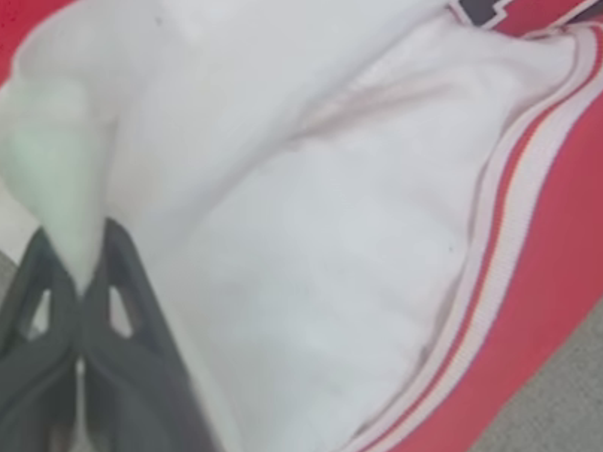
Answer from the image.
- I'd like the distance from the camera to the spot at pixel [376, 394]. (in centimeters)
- About 19.3 cm.
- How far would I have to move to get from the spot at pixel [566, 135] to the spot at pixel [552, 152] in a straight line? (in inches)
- That's roughly 0.2 in.
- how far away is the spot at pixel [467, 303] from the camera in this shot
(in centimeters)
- Looks like 20.3 cm.
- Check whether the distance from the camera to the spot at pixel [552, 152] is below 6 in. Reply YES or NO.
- NO
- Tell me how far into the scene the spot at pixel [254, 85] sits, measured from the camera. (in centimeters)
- 16.6 cm.
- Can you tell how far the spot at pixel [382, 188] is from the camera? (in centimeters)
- The camera is 19.2 cm from the spot at pixel [382, 188].
